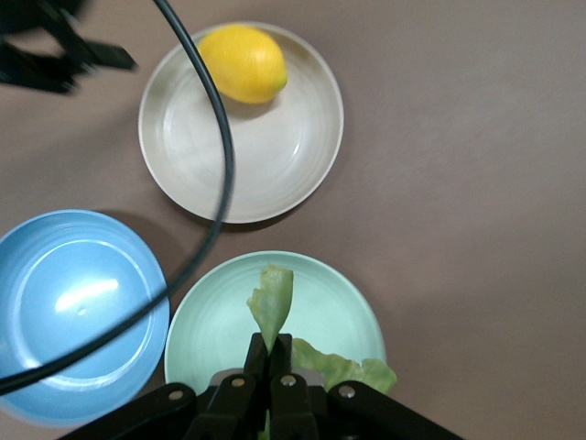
how far away is the blue plate at 79,313 from the camera in this shot
[centimetres]
=> Approx. 33.9 centimeters
Depth estimate for the surface at 197,241, please. [centimetres]
=> Approx. 34.8 centimeters
So how far away from us is the lettuce at 275,302 in this picture (centimetres)?
=> Approx. 15.6 centimeters
please estimate depth for the surface at 424,118
[centimetres]
=> Approx. 35.2 centimeters
Find the depth of the surface at 251,214. [centimetres]
=> Approx. 33.0 centimeters
Which is farther away in this picture, the surface at 182,18 or the surface at 276,47?
=> The surface at 182,18
